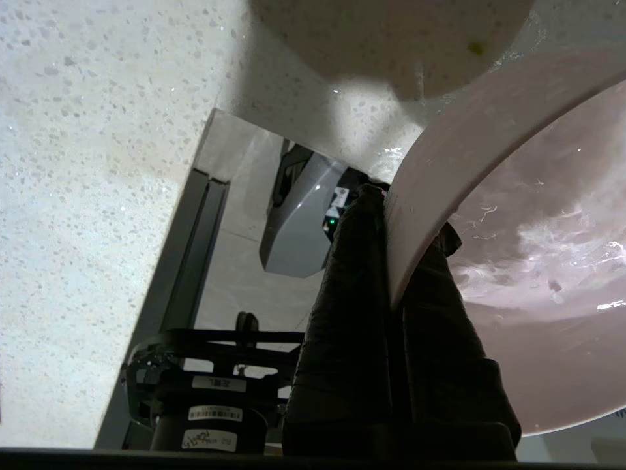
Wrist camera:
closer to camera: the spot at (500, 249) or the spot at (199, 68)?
spot at (500, 249)
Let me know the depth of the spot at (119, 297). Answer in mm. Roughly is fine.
313
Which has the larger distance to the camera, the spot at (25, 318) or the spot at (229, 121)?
spot at (25, 318)
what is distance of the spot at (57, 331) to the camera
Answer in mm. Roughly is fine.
339
